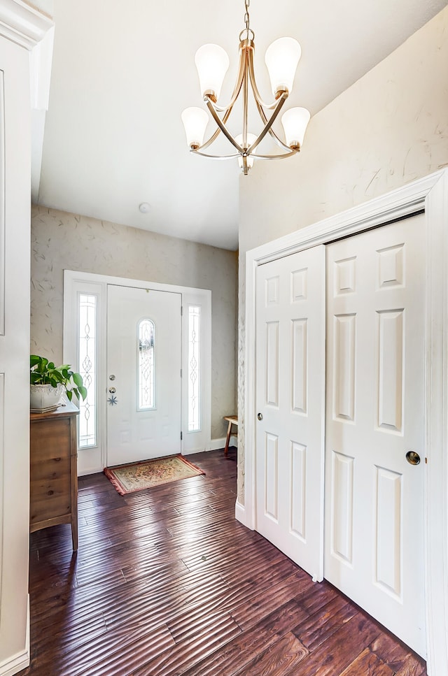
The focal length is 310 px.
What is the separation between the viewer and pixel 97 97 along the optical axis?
1.93 meters

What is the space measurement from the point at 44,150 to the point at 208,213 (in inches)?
61.0

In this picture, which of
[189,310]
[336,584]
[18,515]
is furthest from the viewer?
[189,310]

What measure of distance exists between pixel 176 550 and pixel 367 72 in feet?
9.90

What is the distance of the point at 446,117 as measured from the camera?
1257mm

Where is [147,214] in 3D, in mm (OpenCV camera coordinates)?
(-810, -1302, 3240)

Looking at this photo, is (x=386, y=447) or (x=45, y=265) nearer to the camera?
(x=386, y=447)

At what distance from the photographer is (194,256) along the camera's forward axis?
12.6ft

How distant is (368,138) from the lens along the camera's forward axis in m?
1.56

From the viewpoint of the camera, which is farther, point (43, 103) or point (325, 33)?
point (43, 103)

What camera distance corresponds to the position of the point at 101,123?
2143mm

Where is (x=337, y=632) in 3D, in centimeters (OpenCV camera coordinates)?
(54, 140, 145)

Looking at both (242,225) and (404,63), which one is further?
(242,225)

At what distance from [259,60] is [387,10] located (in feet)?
1.99

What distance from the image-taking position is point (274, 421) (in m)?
2.08

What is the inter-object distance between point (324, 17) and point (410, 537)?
239 cm

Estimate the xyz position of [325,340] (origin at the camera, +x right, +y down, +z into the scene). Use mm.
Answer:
(584, 16, 1769)

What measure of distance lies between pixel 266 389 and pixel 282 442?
1.21ft

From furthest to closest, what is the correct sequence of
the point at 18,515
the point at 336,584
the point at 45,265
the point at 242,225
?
the point at 45,265 > the point at 242,225 > the point at 336,584 > the point at 18,515

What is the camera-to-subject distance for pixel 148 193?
9.66ft

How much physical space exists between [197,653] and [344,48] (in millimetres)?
2913

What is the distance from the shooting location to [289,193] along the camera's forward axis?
2012 millimetres

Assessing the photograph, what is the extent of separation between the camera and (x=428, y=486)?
49.1 inches
